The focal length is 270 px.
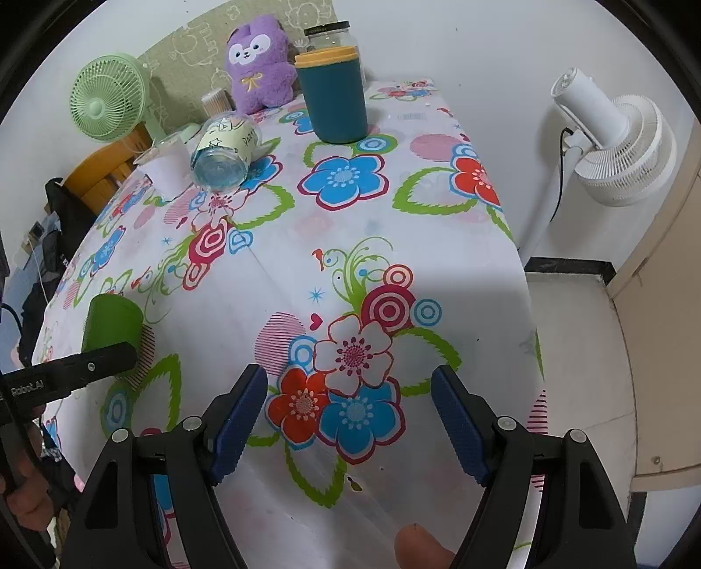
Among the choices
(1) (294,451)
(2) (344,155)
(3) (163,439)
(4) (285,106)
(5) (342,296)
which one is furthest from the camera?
(4) (285,106)

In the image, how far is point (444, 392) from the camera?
9.6 cm

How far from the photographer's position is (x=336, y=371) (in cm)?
13.3

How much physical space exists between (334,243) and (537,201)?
75.1cm

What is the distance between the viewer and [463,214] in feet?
0.565

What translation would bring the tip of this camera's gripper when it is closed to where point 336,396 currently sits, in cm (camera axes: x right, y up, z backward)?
(-0.7, -1.2, 0.3)

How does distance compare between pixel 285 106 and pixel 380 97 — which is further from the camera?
pixel 285 106

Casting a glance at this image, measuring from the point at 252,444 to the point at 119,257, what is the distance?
30.7 centimetres

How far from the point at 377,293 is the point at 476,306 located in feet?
0.187

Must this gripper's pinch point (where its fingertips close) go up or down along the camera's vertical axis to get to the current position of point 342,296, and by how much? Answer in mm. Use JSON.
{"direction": "up", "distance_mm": 38}

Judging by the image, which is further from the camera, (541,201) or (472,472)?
(541,201)

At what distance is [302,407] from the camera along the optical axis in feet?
0.414

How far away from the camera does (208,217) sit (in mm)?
231

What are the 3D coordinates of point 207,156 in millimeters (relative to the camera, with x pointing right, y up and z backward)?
(-137, 137, -209)

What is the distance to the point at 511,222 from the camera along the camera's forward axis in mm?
699

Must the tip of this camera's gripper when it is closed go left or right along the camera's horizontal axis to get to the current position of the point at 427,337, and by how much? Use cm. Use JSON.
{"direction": "right", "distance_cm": 3.9}

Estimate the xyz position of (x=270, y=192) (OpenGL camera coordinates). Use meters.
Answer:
(-0.073, 0.099, -0.229)

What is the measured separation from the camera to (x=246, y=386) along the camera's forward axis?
95 millimetres

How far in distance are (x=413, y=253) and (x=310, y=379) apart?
9.6 cm

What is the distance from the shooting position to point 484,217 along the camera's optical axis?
0.551ft

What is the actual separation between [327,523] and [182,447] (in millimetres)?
80

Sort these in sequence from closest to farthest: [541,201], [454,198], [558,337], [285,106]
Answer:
[454,198], [285,106], [541,201], [558,337]

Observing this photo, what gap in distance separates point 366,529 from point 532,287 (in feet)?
3.662

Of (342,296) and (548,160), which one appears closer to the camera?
(342,296)

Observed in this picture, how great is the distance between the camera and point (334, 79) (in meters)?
0.189

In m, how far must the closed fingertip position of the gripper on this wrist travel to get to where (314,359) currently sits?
0.022

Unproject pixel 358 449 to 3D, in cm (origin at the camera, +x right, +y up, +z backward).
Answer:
(0.4, -7.0, -11.1)
